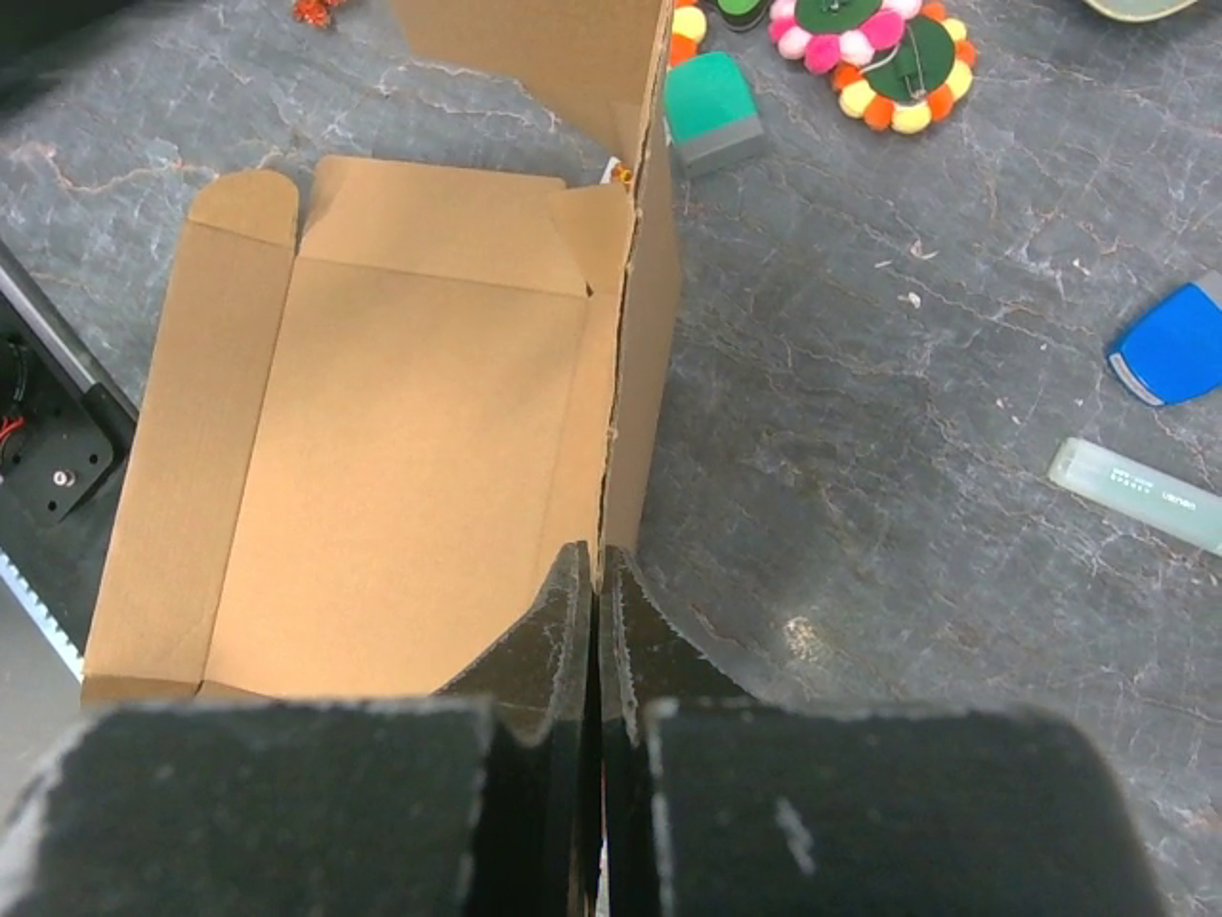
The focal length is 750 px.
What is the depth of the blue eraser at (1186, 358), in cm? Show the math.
Real span ≈ 4.2 cm
Edge pixels: (1158, 304), (1204, 392)
Apparent span = √((1204 - 1158)² + (392 - 304)²) = 99 px
Depth = focal length × real span / apparent span = 750 × 4.2 / 99 = 31.8 cm
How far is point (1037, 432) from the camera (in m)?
0.349
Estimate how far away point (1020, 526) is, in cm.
34.8
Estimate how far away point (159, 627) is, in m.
0.410
